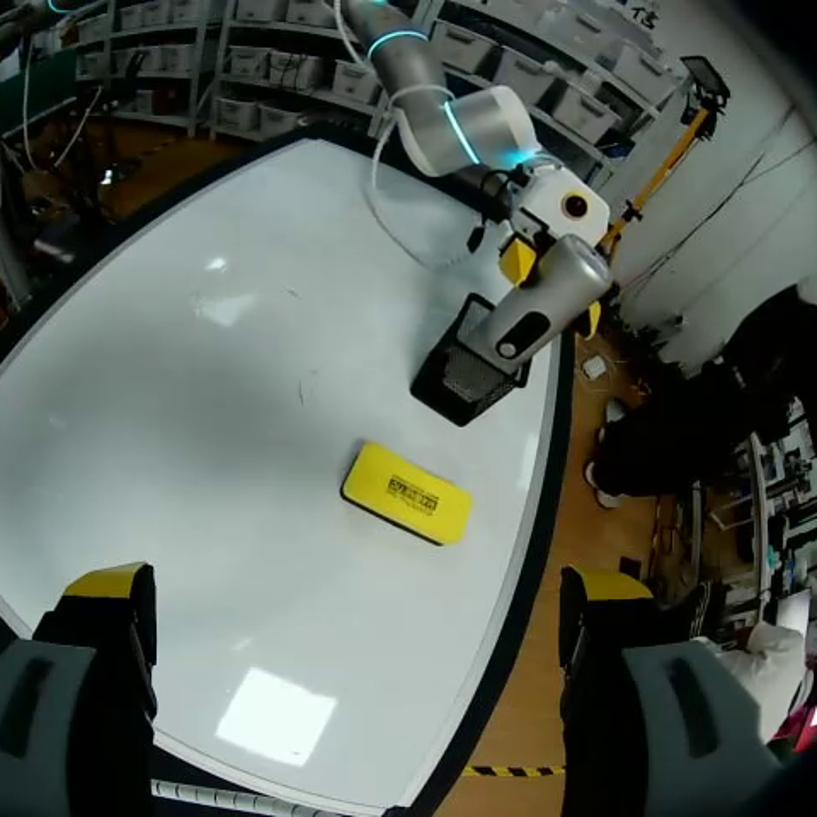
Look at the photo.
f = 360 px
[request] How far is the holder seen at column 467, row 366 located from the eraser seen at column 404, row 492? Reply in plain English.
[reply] They're about 12.0 cm apart.
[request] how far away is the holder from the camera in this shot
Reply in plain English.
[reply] That's 29.6 cm.
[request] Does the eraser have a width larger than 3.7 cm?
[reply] yes
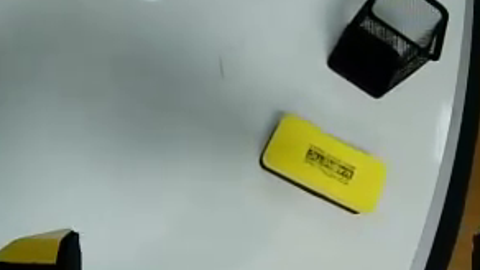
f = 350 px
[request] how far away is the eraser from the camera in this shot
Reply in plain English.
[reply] That's 29.3 cm.
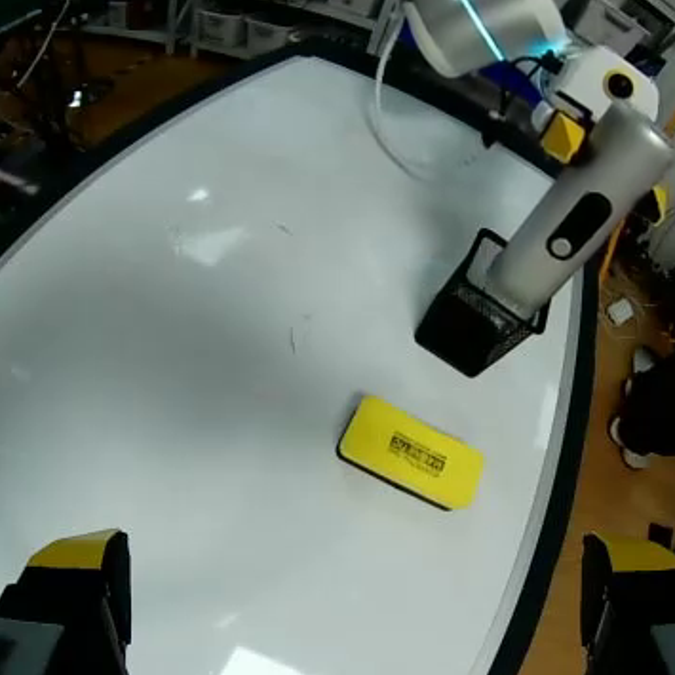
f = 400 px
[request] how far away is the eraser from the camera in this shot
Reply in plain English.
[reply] That's 29.4 cm.
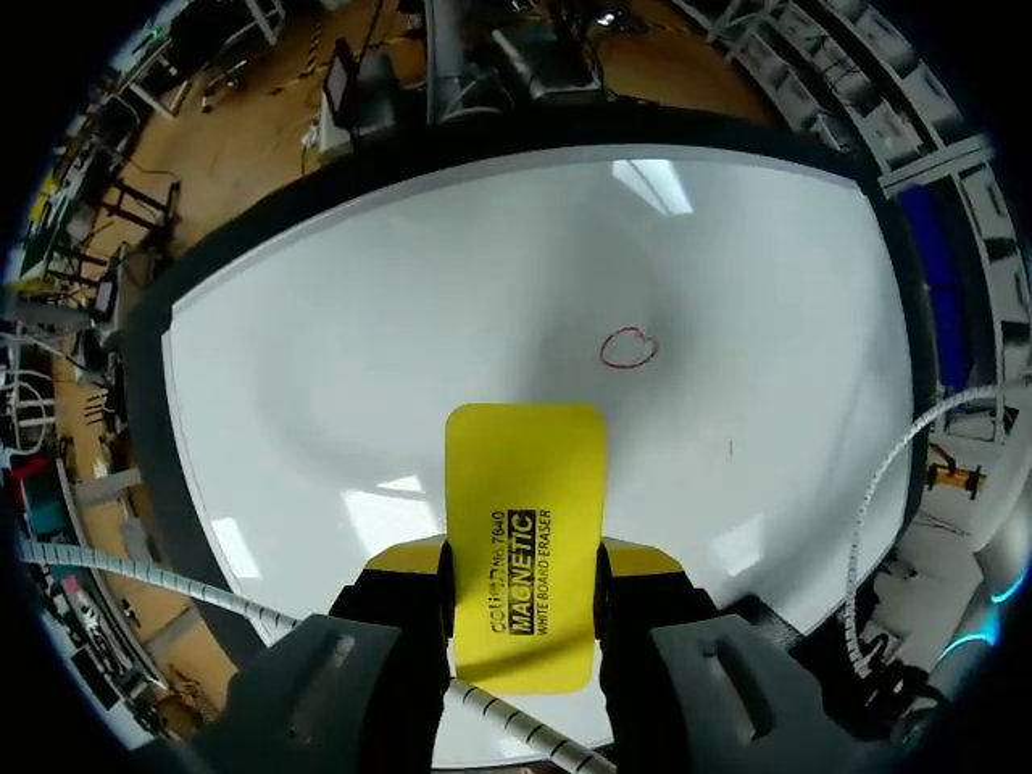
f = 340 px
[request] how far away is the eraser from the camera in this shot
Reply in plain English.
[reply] That's 8.8 cm.
